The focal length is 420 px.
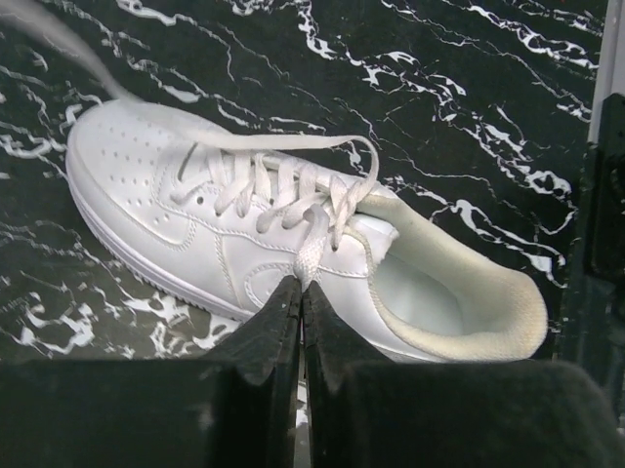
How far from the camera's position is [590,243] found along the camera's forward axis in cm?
35.7

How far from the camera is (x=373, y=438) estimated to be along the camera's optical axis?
0.031m

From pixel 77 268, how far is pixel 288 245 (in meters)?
0.149

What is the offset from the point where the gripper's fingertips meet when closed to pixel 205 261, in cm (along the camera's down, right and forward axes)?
(-0.4, -5.5, 8.2)

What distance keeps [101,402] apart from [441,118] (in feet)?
1.234

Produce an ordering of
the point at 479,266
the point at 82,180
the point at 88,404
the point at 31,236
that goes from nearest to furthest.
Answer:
the point at 88,404, the point at 479,266, the point at 82,180, the point at 31,236

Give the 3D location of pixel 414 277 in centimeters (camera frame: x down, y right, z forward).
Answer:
(2.8, 6.4, 26.8)

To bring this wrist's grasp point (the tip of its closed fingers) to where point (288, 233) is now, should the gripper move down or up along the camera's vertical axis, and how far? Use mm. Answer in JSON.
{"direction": "up", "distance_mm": 19}

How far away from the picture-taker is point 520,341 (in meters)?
0.193

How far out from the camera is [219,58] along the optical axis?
33.5 cm

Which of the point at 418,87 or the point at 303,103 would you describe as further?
the point at 418,87

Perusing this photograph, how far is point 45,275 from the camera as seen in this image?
258mm

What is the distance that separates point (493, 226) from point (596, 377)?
0.138 m

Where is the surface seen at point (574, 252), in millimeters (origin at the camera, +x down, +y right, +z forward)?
(15, 221, 355)

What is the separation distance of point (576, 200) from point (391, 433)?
16.27 inches

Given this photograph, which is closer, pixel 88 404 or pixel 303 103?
pixel 88 404

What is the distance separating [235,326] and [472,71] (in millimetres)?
313

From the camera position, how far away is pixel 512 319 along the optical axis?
0.659ft

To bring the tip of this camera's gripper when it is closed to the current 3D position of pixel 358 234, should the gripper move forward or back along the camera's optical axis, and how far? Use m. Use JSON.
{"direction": "forward", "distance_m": 0.046}

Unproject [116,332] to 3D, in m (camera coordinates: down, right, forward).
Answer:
(0.061, -0.121, 0.257)

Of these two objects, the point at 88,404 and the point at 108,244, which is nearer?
the point at 88,404

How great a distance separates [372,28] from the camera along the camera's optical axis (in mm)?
381

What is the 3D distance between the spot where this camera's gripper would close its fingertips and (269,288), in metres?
0.075

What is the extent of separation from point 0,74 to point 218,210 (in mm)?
210

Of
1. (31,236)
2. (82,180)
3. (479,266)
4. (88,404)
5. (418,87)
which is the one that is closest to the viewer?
(88,404)

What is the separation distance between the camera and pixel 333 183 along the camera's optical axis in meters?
0.204

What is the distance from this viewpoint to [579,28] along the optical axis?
0.447 meters
